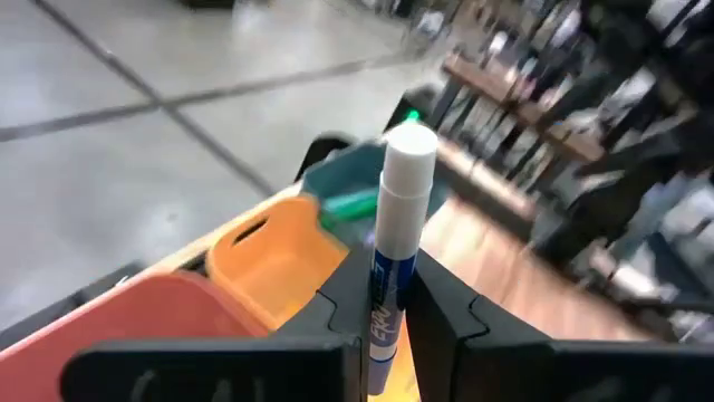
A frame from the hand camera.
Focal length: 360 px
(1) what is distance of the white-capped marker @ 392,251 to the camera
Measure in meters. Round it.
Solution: 0.08
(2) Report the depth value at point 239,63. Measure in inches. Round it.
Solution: 105
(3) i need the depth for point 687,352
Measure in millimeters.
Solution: 36
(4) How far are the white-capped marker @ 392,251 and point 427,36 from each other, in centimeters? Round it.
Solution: 526
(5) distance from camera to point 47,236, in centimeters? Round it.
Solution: 116
